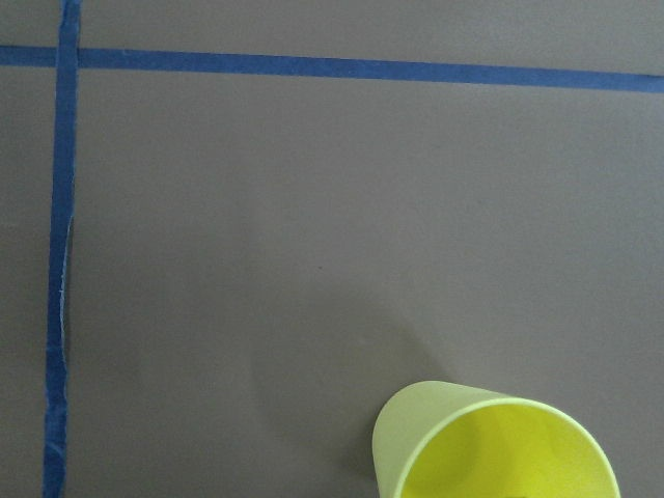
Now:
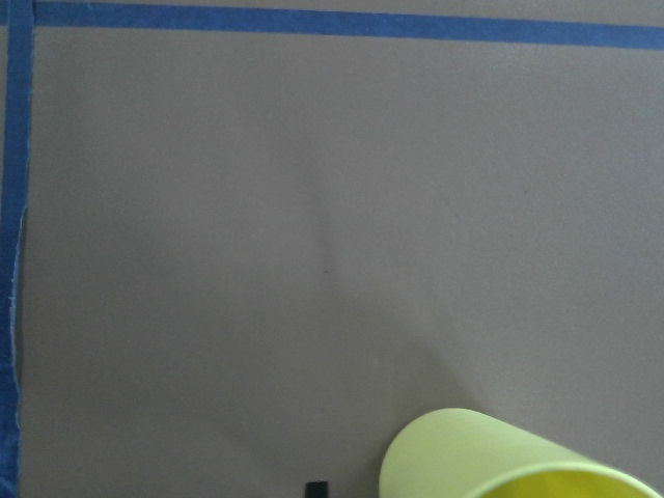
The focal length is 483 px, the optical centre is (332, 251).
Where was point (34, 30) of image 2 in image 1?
[78, 71]
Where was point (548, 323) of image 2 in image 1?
[499, 307]
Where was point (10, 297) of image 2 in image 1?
[60, 290]
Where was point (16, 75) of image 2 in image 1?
[63, 108]
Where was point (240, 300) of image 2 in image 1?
[250, 291]
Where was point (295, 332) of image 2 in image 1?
[295, 317]
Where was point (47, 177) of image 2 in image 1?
[89, 192]
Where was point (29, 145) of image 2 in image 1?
[74, 166]
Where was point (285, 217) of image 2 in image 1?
[286, 223]
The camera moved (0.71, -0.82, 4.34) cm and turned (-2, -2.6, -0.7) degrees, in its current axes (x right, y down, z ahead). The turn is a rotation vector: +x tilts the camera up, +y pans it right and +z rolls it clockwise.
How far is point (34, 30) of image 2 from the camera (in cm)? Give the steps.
In image 1: (78, 71)
Lens distortion: small
With the camera's turn undone = (78, 71) rotated by (2, 2.6, 0.7) degrees = (104, 53)
Parallax in x = 104 - 34 = 70 px
Pixels from centre = 104 - 332 = -228 px
Depth = (focal length * move right - pixels from centre * move ahead) / parallax = (483 * 0.71 - (-228) * 4.34) / 70 = (342.93 - (-989.52)) / 70 = 1332.45 / 70 = 19.0 cm
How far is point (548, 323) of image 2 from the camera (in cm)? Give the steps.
In image 1: (499, 307)
Lens distortion: small
With the camera's turn undone = (499, 307) rotated by (2, 2.6, 0.7) degrees = (523, 293)
Parallax in y = 293 - 323 = -30 px
Pixels from centre = 293 - 251 = 42 px
Depth = (focal length * move down - pixels from centre * move ahead) / parallax = (483 * (-0.82) - 42 * 4.34) / (-30) = (-396.06 - 182.28) / (-30) = -578.34 / (-30) = 19.3 cm
